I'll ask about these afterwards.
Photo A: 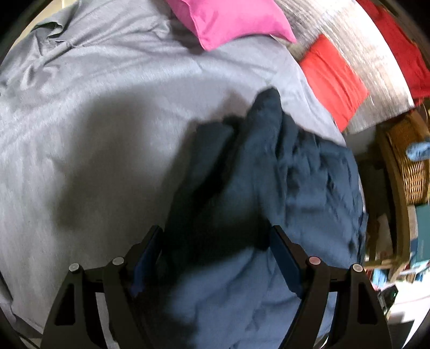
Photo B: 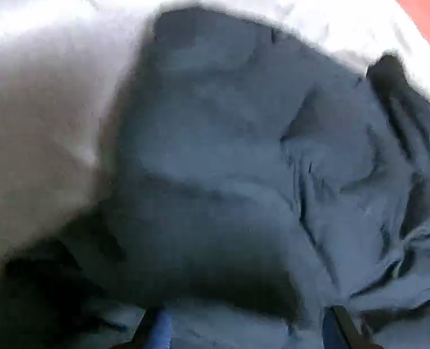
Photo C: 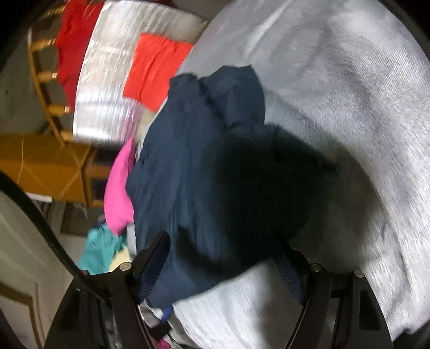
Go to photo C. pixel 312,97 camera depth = 9 cm
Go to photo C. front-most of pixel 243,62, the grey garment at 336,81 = The grey garment at 336,81
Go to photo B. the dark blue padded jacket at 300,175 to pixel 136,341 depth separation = 7 cm
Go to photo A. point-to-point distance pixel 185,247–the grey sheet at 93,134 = 14 cm
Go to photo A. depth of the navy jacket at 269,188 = 12 cm
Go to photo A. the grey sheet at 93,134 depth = 13 cm
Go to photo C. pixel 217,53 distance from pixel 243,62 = 12 cm
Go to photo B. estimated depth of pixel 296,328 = 13 cm
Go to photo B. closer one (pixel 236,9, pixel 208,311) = Pixel 208,311
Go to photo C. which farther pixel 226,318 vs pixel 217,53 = Pixel 217,53
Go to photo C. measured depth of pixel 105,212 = 71 cm
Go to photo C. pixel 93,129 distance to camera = 82 cm
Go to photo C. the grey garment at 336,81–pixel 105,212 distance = 94 cm
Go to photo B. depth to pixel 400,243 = 16 cm
